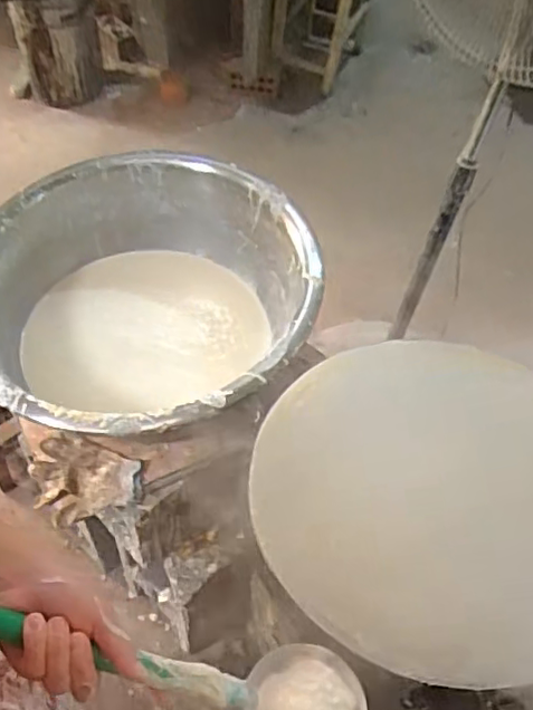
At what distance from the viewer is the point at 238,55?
8.784ft

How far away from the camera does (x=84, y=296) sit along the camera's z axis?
1120 millimetres

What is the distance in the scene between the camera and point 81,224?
117.5cm

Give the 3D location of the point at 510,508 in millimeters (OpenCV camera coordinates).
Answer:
(264, 170, 739)

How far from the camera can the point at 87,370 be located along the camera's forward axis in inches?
40.26

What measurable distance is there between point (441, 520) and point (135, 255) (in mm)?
694

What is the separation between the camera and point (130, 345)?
1.052 m

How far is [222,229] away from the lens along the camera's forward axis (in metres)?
1.141

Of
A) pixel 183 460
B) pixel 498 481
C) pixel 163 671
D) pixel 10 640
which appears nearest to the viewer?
pixel 10 640

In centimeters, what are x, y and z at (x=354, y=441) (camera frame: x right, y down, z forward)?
(10.4, 10.7, 80.8)

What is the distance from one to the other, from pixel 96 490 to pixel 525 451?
54.9 centimetres

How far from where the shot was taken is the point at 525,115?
8.449 feet

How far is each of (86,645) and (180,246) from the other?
846 millimetres

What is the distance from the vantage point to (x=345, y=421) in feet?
2.675

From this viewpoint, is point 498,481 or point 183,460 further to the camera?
point 183,460

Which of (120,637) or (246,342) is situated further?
(246,342)

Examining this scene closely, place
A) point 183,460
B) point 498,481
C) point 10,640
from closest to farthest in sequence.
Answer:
point 10,640 → point 498,481 → point 183,460

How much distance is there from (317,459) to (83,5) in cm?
230.2

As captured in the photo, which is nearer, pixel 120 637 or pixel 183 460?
pixel 120 637

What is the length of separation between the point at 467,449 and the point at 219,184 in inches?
22.95

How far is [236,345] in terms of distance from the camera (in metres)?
1.028

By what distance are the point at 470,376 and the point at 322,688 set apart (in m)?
0.405

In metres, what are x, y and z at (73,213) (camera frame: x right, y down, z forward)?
(-0.334, -0.238, 1.163)
